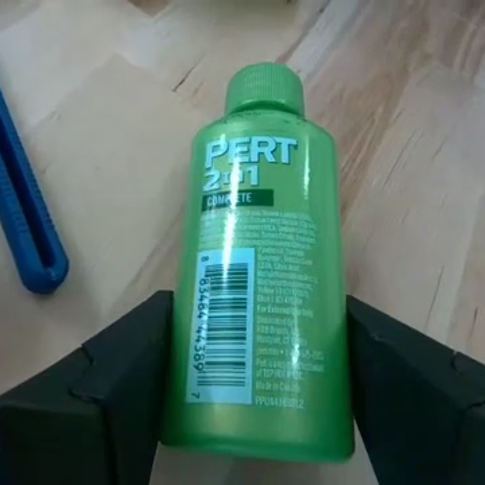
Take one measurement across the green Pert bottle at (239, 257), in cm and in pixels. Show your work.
Real size ≈ 3.4 cm
Edge pixels: (181, 252), (340, 267)
Apparent size = √((340 - 181)² + (267 - 252)²) = 160 px
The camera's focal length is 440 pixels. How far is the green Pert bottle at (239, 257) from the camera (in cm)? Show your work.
Depth = focal length × real size / apparent size = 440 × 3.4 / 160 = 9.3 cm
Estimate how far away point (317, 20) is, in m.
0.153
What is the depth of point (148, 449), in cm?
8.2
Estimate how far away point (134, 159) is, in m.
0.113
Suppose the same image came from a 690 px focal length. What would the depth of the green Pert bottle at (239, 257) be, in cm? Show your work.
Depth = focal length × real size / apparent size = 690 × 3.4 / 160 = 14.7 cm
